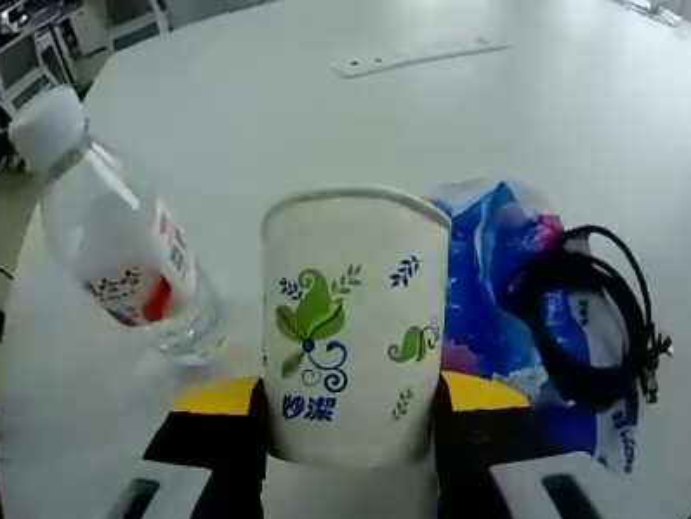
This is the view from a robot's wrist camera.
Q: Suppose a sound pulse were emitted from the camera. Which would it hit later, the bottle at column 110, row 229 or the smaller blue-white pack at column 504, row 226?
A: the smaller blue-white pack
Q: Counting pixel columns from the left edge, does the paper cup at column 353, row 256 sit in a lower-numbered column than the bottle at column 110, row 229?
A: no
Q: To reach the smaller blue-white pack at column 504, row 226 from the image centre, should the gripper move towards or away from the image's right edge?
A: towards
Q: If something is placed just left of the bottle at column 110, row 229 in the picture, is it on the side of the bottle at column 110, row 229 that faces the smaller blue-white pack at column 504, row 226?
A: no
